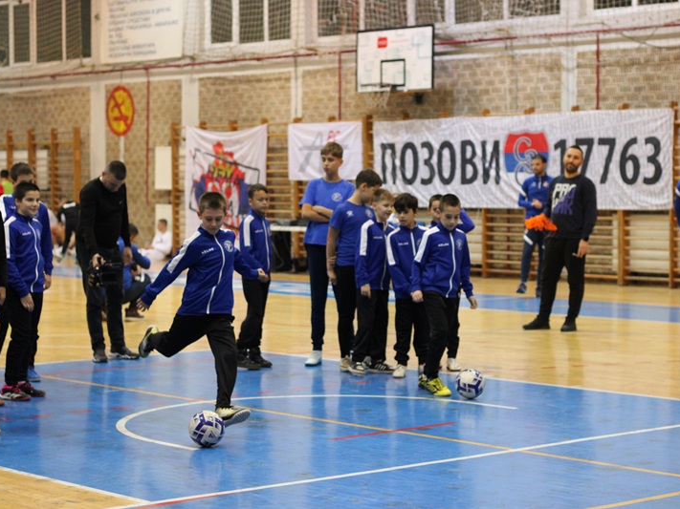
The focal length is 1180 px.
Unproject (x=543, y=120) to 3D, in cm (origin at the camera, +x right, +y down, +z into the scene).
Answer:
(352, -231, 2026)

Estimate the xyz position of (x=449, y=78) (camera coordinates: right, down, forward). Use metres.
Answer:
(2.02, -3.26, 21.80)

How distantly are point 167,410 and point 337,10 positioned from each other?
16243 millimetres

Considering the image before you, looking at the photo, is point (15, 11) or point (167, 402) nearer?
point (167, 402)

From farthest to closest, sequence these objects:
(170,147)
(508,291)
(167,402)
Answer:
(170,147)
(508,291)
(167,402)

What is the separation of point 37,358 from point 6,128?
2087 cm

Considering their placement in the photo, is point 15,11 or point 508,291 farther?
point 15,11

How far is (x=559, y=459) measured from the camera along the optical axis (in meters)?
6.64

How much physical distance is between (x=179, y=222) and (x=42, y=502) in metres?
21.1

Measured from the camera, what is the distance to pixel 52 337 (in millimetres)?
12945

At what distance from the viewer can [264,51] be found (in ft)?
81.7

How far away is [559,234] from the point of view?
13442mm

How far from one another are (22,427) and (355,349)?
10.8 ft

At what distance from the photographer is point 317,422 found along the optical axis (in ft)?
25.9

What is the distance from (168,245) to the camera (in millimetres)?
25790

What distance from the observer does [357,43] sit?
72.0 feet

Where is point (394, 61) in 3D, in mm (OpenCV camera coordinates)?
(998, -3535, 21519)

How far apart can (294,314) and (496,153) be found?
7.04 meters

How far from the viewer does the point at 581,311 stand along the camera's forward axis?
15.4m

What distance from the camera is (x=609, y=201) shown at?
1975 cm

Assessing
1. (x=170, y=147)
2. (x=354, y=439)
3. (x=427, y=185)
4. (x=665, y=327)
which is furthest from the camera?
(x=170, y=147)

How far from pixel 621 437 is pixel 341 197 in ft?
13.7

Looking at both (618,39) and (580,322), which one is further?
(618,39)
